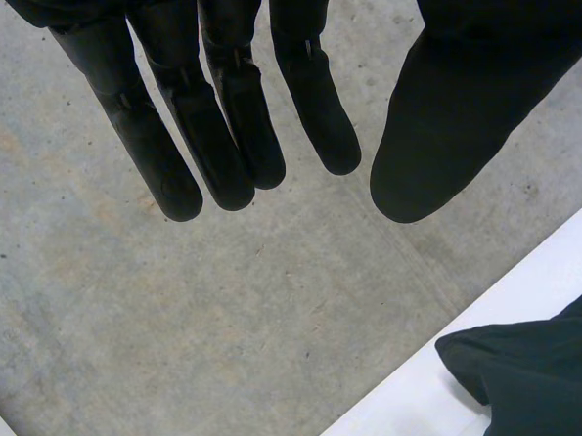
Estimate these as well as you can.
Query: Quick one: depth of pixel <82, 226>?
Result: 0.516 m.
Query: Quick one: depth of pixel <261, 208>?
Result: 0.545 m.
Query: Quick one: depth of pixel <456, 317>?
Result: 0.572 m.
